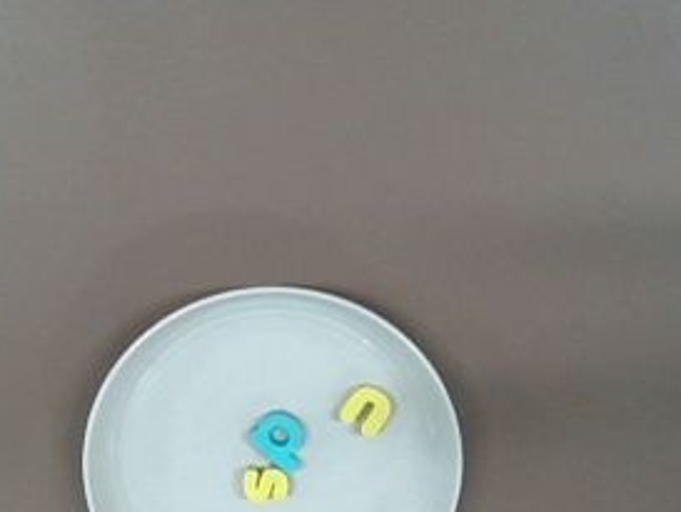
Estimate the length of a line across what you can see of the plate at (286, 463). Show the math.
True size ≈ 20.0 cm
Opposite edges: (83, 463), (462, 463)
Apparent size = 462 − 83 = 379 px
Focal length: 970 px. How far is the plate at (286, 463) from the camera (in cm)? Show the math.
Distance from the camera = focal length × true size / apparent size = 970 × 20.0 / 379 = 51.2 cm
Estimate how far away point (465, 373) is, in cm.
52.0
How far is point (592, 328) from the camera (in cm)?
51.6
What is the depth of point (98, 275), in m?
0.50
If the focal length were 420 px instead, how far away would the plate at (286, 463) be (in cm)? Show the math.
Distance from the camera = focal length × true size / apparent size = 420 × 20.0 / 379 = 22.2 cm
